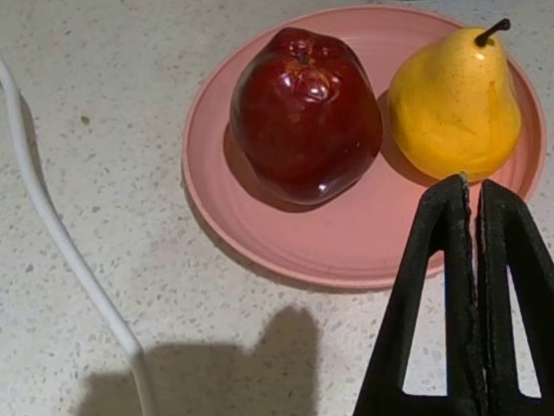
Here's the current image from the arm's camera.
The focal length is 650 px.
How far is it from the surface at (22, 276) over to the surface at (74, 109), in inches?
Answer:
I get 4.3 inches.
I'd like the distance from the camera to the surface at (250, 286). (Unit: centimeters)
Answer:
That's 33.4 centimeters.
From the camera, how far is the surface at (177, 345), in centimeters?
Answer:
I'd estimate 32.2 centimeters.
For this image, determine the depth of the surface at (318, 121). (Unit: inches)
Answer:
11.5 inches, roughly.
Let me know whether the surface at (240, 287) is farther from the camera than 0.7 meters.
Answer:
no
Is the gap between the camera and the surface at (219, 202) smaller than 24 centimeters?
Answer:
no
